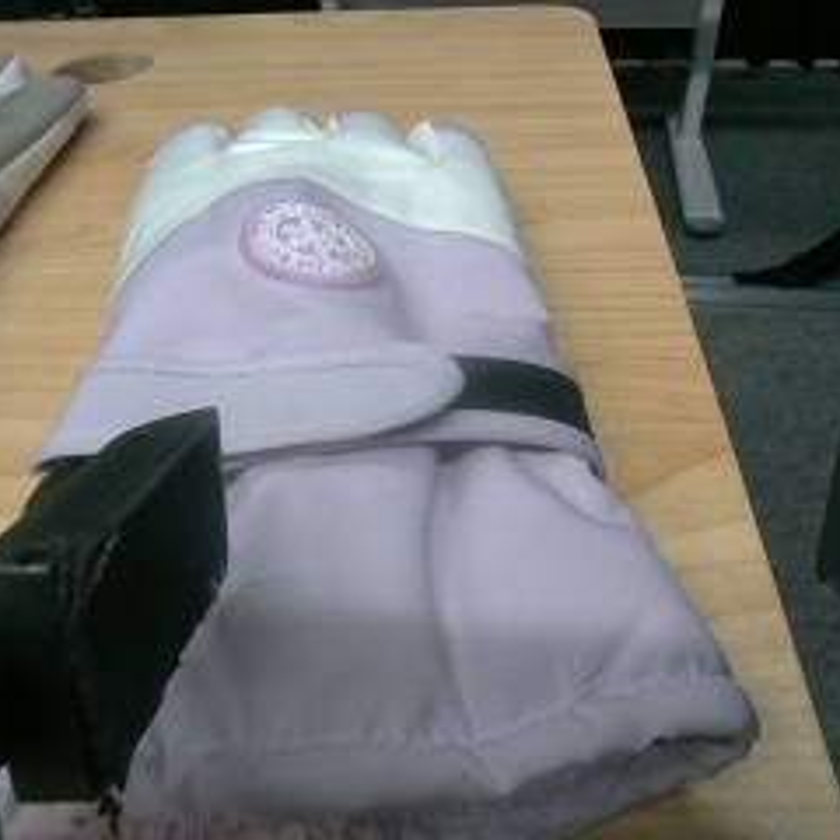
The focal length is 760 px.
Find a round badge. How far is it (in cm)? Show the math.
Pixel: (306, 246)
Edge pixels: (243, 245), (369, 245)
Apparent span = 369 - 243 = 126 px
True span ≈ 2.7 cm
Distance from the camera = focal length * true span / apparent span = 760 * 2.7 / 126 = 16.3 cm
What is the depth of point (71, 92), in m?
0.305
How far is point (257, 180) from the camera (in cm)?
18.2
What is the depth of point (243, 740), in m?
0.091
